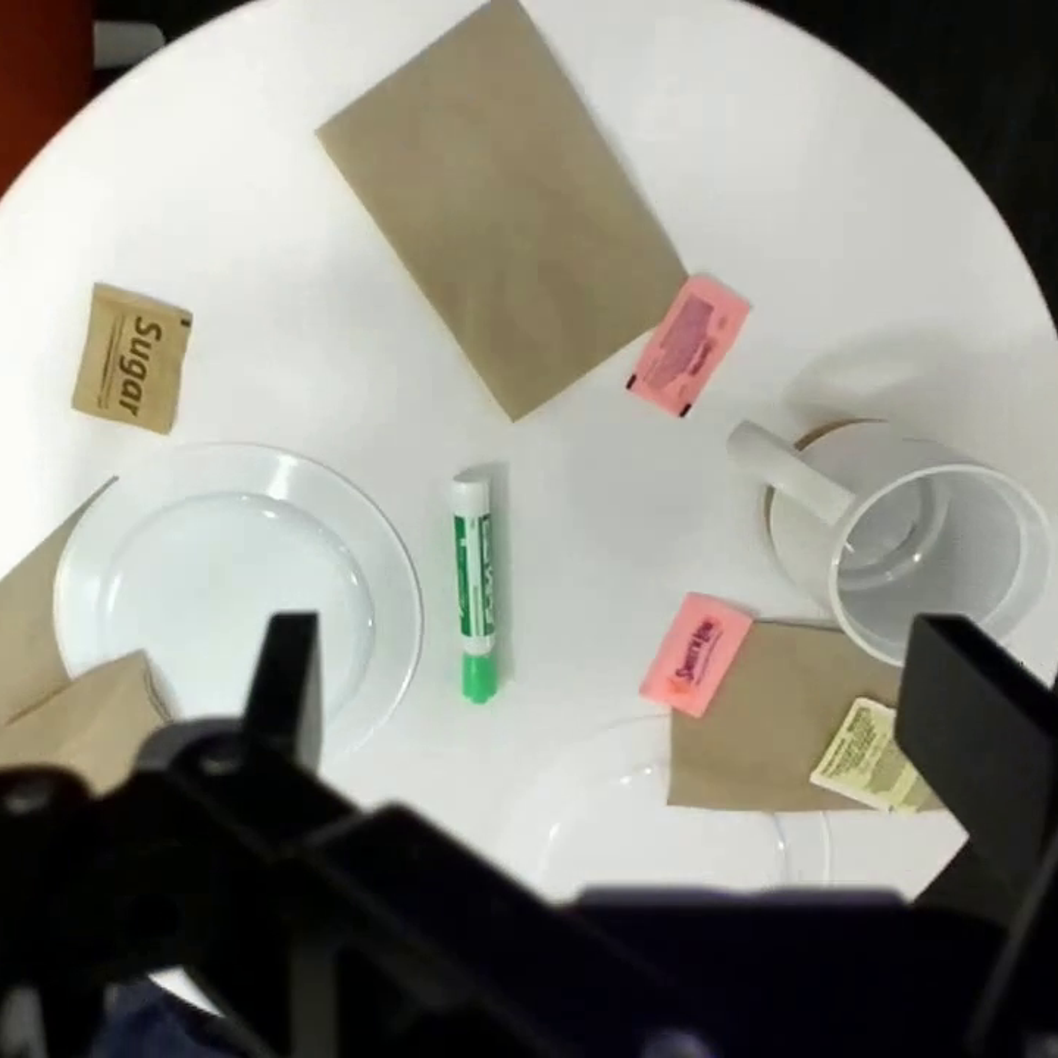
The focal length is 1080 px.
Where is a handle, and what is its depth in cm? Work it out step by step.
Pixel: (766, 453)
Edge pixels: (732, 435), (846, 509)
Size in the image = √((846 − 732)² + (509 − 435)²) = 136 px
Actual size ≈ 6.1 cm
Distance from the camera = focal length × actual size / size in the image = 1080 × 6.1 / 136 = 48.4 cm
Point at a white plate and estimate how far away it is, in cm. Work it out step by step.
Pixel: (229, 534)
Edge pixels: (70, 540), (421, 637)
Size in the image = √((421 − 70)² + (637 − 540)²) = 364 px
Actual size ≈ 18.5 cm
Distance from the camera = focal length × actual size / size in the image = 1080 × 18.5 / 364 = 54.9 cm
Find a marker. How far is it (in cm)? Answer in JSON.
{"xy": [472, 482], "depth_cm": 52.6}
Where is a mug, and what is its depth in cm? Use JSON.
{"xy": [908, 531], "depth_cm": 53.2}
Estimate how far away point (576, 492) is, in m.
0.54
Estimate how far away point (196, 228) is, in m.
0.50
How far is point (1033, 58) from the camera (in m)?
1.17
